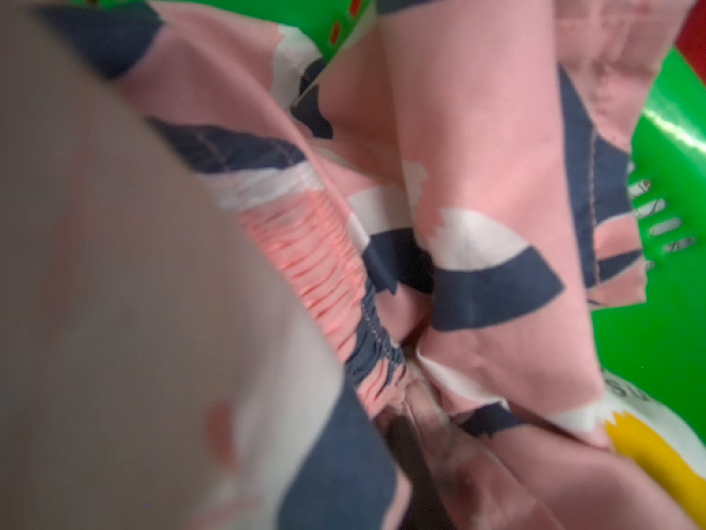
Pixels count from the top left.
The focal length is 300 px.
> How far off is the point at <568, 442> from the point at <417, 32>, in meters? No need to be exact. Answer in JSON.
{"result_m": 0.09}
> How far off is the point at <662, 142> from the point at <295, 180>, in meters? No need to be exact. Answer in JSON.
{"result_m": 0.09}
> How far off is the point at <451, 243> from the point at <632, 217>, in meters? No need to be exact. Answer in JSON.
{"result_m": 0.05}
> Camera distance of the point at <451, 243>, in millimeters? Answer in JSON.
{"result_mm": 59}
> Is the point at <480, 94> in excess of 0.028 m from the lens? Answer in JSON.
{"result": true}
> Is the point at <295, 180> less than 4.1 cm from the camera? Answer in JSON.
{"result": false}
